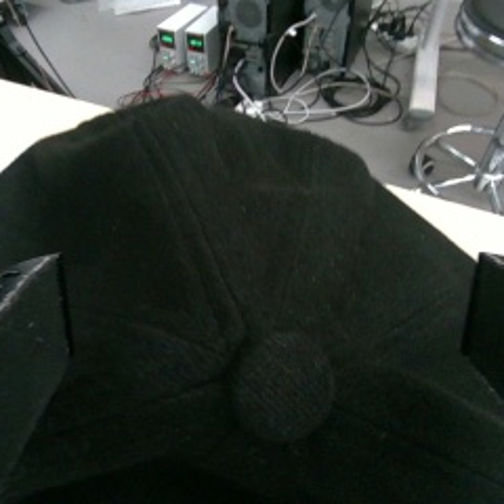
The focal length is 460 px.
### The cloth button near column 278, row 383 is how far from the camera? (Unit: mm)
The camera is 79 millimeters from the cloth button near column 278, row 383.

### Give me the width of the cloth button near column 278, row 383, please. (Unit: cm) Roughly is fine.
Just about 2 centimeters.

